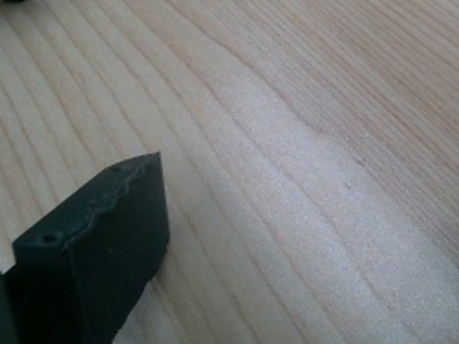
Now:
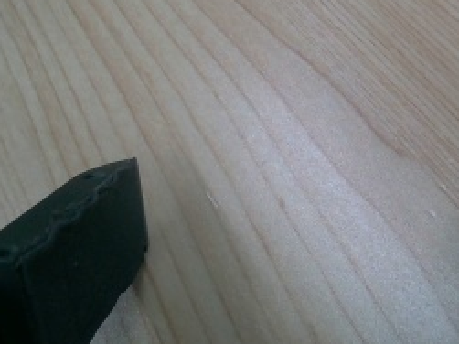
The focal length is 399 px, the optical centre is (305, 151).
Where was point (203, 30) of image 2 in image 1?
[135, 30]
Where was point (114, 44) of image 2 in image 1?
[48, 48]
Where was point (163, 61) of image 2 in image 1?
[96, 61]
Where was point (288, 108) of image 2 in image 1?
[214, 97]
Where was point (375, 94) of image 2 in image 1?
[298, 79]
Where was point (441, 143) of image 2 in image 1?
[359, 120]
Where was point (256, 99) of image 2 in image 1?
[185, 91]
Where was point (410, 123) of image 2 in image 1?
[330, 103]
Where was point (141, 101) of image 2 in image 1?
[74, 99]
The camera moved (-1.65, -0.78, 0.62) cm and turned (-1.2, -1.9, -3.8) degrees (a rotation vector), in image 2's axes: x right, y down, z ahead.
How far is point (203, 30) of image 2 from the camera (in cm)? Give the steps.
Same point in image 1: (135, 30)
Lens distortion: small
Corrected for the turn = (135, 30) rotated by (1.2, 1.9, 3.8) degrees = (158, 12)
Parallax in x = 158 − 203 = -45 px
Pixels from centre = 158 − 305 = -147 px
Depth = (focal length × move right − pixels from centre × move ahead) ÷ parallax = (399 × (-1.65) − (-147) × 0.62) ÷ (-45) = (-658.35 − (-91.14)) ÷ (-45) = -567.21 ÷ (-45) = 12.6 cm
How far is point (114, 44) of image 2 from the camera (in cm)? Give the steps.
Same point in image 1: (48, 48)
Lens distortion: small
Corrected for the turn = (48, 48) rotated by (1.2, 1.9, 3.8) degrees = (72, 25)
Parallax in x = 72 − 114 = -42 px
Pixels from centre = 72 − 305 = -233 px
Depth = (focal length × move right − pixels from centre × move ahead) ÷ parallax = (399 × (-1.65) − (-233) × 0.62) ÷ (-42) = (-658.35 − (-144.46)) ÷ (-42) = -513.89 ÷ (-42) = 12.2 cm
